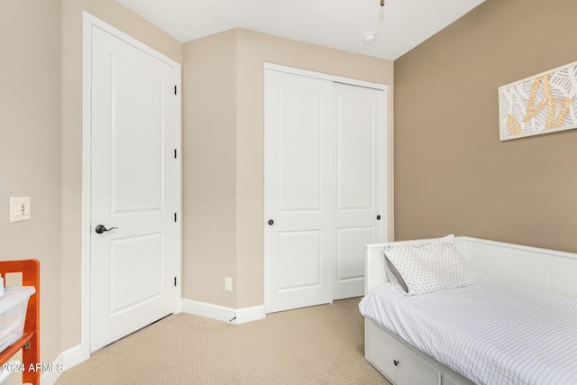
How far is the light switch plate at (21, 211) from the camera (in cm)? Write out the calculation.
Opposite edges: (20, 197), (20, 221)
Real span: about 12.4 cm
Apparent span = 221 - 197 = 24 px
Focal length: about 270 px
Distance = focal length * real span / apparent span = 270 * 12.4 / 24 = 139.5 cm
